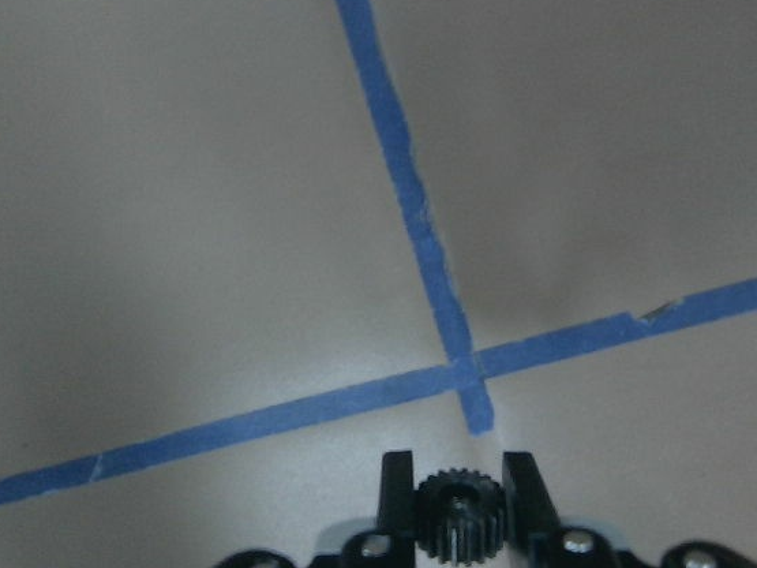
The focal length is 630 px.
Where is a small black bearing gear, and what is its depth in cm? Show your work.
Pixel: (460, 503)
Endpoints: (461, 470), (461, 563)
Apparent size = 563 - 470 = 93 px
Actual size ~ 2.0 cm
Depth = focal length * actual size / apparent size = 630 * 2.0 / 93 = 13.5 cm
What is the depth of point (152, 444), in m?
0.226
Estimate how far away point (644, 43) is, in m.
0.186
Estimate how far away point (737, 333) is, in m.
0.196
